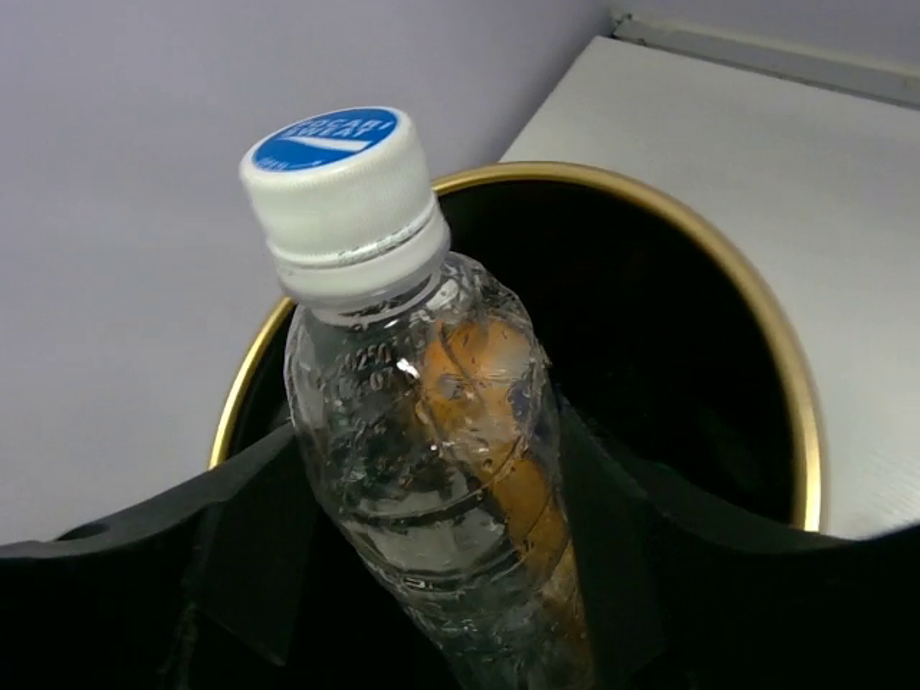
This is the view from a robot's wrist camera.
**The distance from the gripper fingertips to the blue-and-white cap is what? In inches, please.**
3.1

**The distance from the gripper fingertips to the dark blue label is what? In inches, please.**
3.1

